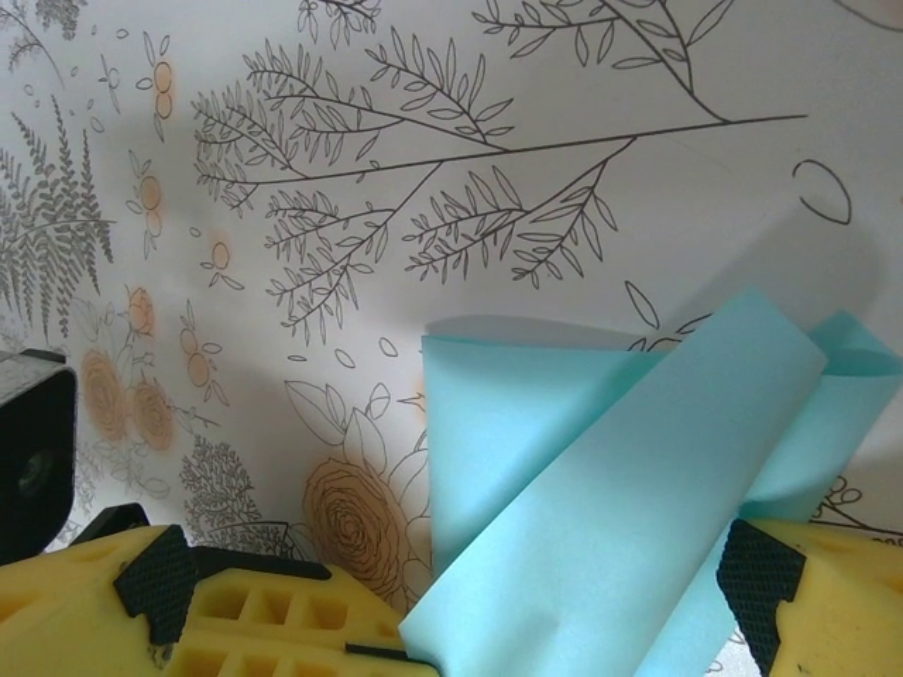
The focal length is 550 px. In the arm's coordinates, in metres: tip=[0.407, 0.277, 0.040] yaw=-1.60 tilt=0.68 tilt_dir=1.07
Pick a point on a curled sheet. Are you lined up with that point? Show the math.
Curled sheet: at (594, 473)
Spot straight below the gripper: (523, 502)
Gap right in the picture: about 0.015 m
Gap up in the picture: about 0.009 m
Picture right, in the arm's axes = (cos(yaw), sin(yaw)) = (cos(-1.60), sin(-1.60)) = (-0.029, -1.000)
Picture up, in the arm's axes = (-sin(yaw), cos(yaw)) = (1.000, -0.029)
Move = gap right * picture right + gap up * picture up = 0.015 * (-0.029, -1.000) + 0.009 * (1.000, -0.029) = (0.009, -0.015) m
Target = tip + move = (0.407, 0.277) + (0.009, -0.015) = (0.416, 0.262) m
Distance to move = sqrt(0.009^2 + (-0.015)^2) = 0.017 m
Lined up (within 0.02 m)? 0.017 < 0.02, so yes
